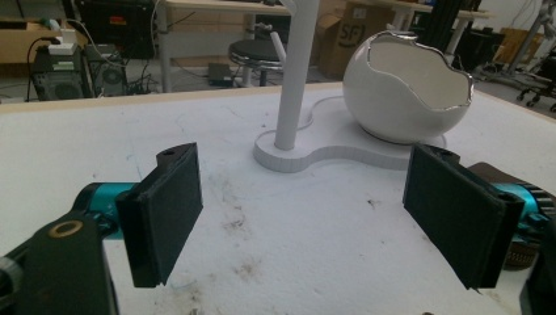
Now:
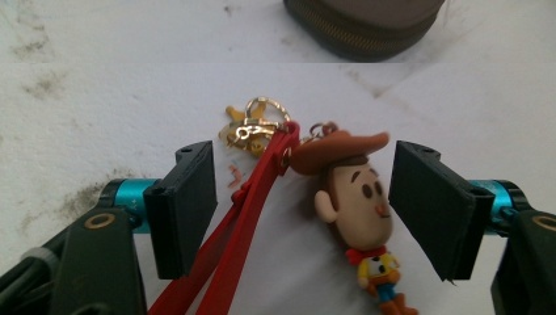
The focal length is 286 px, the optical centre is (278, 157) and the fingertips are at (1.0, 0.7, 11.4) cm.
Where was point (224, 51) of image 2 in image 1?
[378, 244]
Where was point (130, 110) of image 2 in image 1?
[316, 304]
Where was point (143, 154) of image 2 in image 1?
out of view
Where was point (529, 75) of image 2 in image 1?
out of view
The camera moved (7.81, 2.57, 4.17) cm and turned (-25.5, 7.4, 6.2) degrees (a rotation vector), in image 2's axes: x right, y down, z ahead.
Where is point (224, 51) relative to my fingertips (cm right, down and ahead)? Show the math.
In image 1: (378, 244)
Lens distortion: small
Without the rotation = (378, 244) rotated by (25.5, -7.4, -6.2) degrees = (337, 105)
Disparity in x = 337 − 224 = 113 px
Pixels from centre = 337 − 278 = 59 px
Depth = (focal length × move right − pixels from centre × move ahead) ÷ disparity = (286 × 7.81 − 59 × 4.17) ÷ 113 = (2233.66 − 246.03) ÷ 113 = 1987.63 ÷ 113 = 17.6 cm
Right of the camera = (x − centre x) × depth ÷ focal length = (224 − 278) × 17.6 ÷ 286 = -3.3 cm
Down from the camera = (y − centre y) × depth ÷ focal length = (51 − 157) × 17.6 ÷ 286 = -6.5 cm
Offset = (right, down, depth) − fingertips = (-3.3, -6.5, 17.6) − (1.0, 0.7, 11.4) = (-4.3, -7.2, 6.2) cm
If I closed now, would that point be between the fingertips? no
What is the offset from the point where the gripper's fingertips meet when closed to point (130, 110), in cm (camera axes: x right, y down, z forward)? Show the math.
In image 1: (316, 304)
Lens distortion: small
Without the rotation = (316, 304) rotated by (25.5, -7.4, -6.2) degrees = (284, 163)
Disparity in x = 284 − 130 = 154 px
Pixels from centre = 284 − 278 = 6 px
Depth = (focal length × move right − pixels from centre × move ahead) ÷ disparity = (286 × 7.81 − 6 × 4.17) ÷ 154 = (2233.66 − 25.02) ÷ 154 = 2208.64 ÷ 154 = 14.3 cm
Right of the camera = (x − centre x) × depth ÷ focal length = (130 − 278) × 14.3 ÷ 286 = -7.4 cm
Down from the camera = (y − centre y) × depth ÷ focal length = (110 − 157) × 14.3 ÷ 286 = -2.4 cm
Offset = (right, down, depth) − fingertips = (-7.4, -2.4, 14.3) − (1.0, 0.7, 11.4) = (-8.4, -3.1, 2.9) cm
If I closed now, would that point be between the fingertips? no
